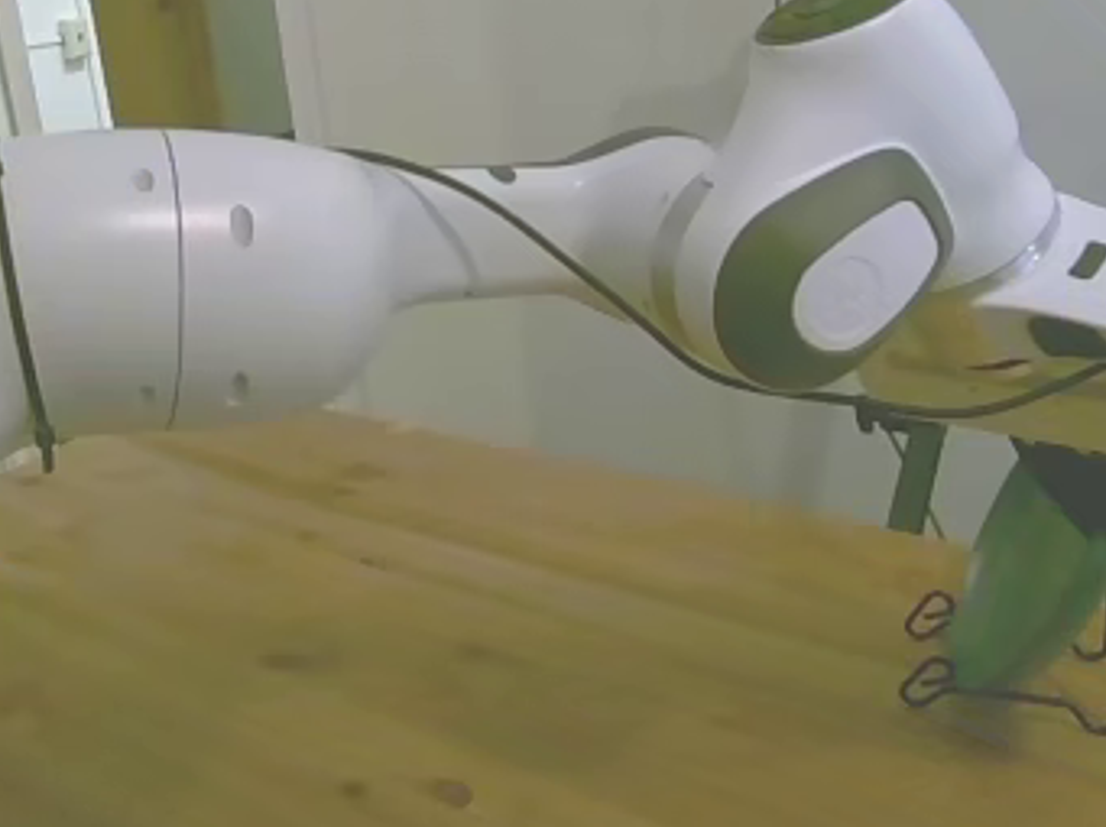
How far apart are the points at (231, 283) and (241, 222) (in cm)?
2.1
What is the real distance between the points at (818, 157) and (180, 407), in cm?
26.6
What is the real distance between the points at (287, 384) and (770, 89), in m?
0.233
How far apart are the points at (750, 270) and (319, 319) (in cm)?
17.5
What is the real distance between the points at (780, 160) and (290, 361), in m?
0.214
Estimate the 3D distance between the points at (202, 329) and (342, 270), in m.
0.053
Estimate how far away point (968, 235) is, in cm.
52.7
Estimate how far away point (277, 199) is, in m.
0.421
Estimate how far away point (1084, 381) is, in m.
0.559
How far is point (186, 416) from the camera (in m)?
0.427
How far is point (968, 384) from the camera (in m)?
0.617
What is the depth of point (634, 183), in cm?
56.8
